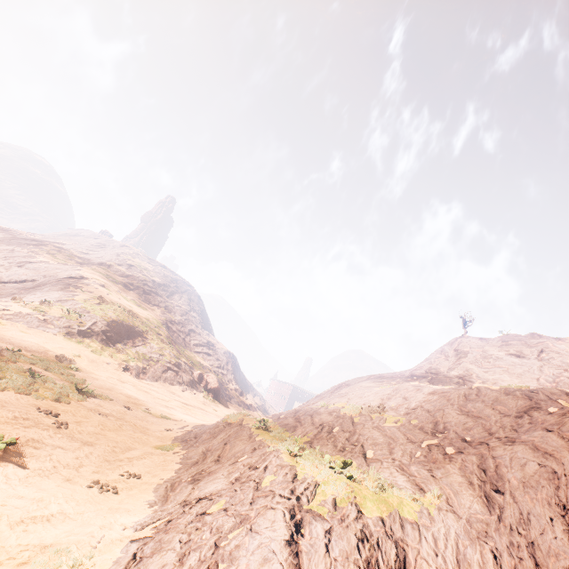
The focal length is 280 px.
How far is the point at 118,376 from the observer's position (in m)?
24.7

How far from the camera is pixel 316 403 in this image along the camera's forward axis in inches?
814

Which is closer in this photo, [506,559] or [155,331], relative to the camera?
[506,559]

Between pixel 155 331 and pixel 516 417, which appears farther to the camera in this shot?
pixel 155 331

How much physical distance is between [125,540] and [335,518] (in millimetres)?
4001

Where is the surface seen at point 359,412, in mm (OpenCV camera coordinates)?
(3478, 5907, 13172)

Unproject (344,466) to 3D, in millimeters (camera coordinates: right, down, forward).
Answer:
(1491, 4516, 7066)

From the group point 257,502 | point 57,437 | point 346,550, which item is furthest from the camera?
point 57,437

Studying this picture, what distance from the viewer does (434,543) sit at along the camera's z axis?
5801 millimetres

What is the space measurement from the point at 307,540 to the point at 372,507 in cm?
188

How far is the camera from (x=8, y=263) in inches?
1650

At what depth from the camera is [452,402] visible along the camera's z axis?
1261 cm

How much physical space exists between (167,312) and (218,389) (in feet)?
83.9

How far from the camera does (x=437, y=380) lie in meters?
28.3

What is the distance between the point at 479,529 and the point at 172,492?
7.62m

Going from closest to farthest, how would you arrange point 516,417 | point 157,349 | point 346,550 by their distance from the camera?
point 346,550
point 516,417
point 157,349

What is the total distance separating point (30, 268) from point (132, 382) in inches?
1239

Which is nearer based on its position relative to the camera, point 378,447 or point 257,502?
point 257,502

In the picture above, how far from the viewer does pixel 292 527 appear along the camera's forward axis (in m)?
5.20

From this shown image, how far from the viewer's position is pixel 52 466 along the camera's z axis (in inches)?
289

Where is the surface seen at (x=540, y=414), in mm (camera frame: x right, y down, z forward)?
(8649, 4392, 9594)

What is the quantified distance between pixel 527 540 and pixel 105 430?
1368 centimetres

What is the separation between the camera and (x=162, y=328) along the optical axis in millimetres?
46219
